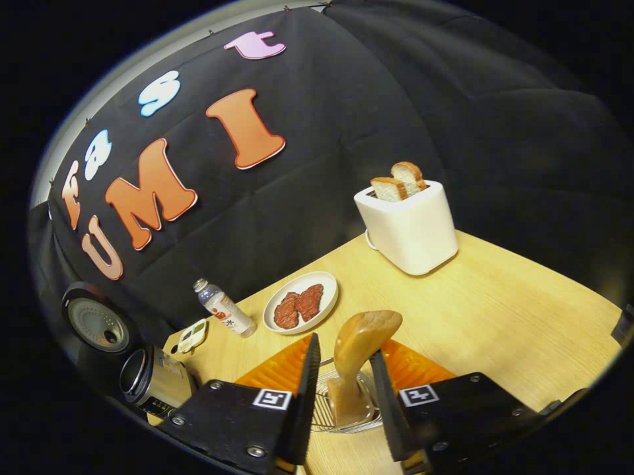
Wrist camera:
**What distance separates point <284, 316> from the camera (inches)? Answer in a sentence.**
In this image, the depth of point <284, 316> is roughly 17.0 inches.

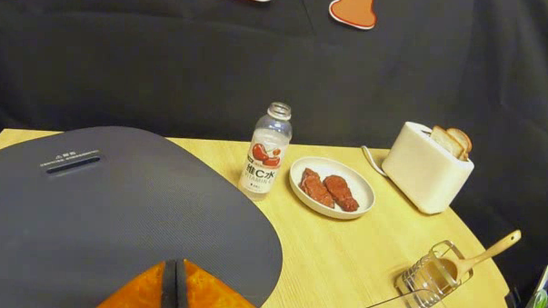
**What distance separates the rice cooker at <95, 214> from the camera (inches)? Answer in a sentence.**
In this image, the depth of the rice cooker at <95, 214> is roughly 6.4 inches.

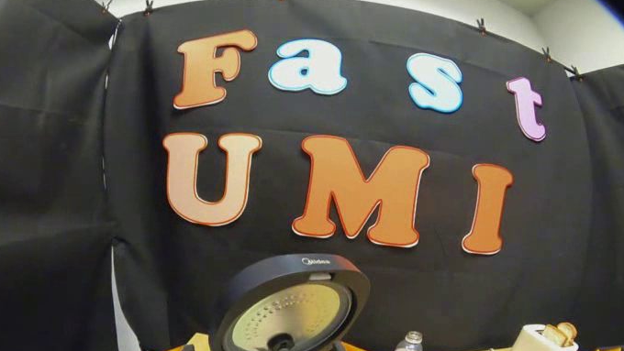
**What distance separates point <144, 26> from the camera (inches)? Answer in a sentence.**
In this image, the depth of point <144, 26> is roughly 34.1 inches.

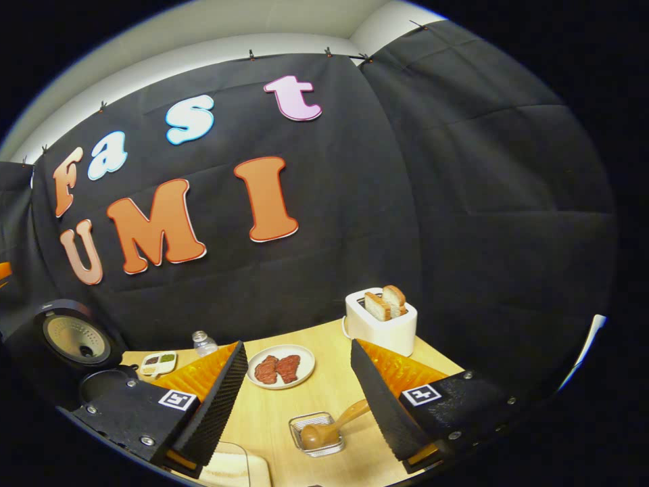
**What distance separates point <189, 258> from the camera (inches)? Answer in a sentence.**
In this image, the depth of point <189, 258> is roughly 24.4 inches.

